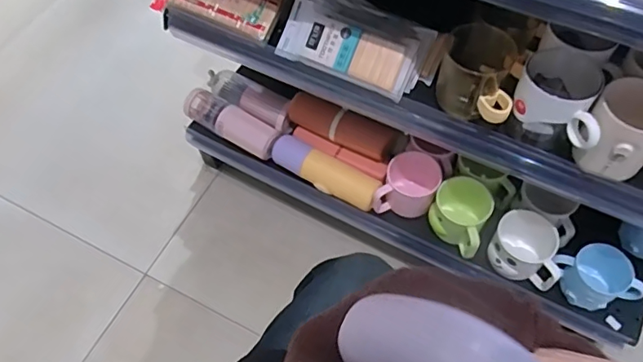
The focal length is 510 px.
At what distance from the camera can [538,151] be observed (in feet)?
2.19

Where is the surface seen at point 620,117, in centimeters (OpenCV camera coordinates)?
(33.4, -7.1, 56.9)

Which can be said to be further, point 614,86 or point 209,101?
point 209,101

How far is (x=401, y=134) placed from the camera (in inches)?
37.27

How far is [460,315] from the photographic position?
5.53 inches

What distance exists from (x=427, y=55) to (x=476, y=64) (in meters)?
0.07

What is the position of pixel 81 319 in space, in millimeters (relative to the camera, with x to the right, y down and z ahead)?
(-484, 279, 1028)

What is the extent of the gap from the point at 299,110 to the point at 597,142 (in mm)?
538

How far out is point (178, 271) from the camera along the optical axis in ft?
3.60

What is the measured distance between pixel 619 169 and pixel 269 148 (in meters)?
0.58

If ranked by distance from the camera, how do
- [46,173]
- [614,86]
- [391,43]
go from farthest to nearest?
[46,173] > [391,43] > [614,86]

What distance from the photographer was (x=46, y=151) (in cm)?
162.7

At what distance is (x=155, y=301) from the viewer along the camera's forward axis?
3.384 ft

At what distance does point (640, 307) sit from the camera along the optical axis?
81.8 cm

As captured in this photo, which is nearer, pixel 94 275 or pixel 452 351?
pixel 452 351

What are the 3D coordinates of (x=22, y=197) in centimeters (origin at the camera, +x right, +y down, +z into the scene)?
(-95.6, 5.3, 163.2)

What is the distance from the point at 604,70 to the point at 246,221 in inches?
32.18

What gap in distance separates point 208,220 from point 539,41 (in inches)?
30.87

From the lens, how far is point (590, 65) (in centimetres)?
59.2

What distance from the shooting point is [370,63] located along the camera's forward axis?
708 millimetres

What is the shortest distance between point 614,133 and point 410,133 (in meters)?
0.39

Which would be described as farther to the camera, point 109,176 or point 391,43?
point 109,176

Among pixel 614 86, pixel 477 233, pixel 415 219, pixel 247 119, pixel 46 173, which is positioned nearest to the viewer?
pixel 614 86
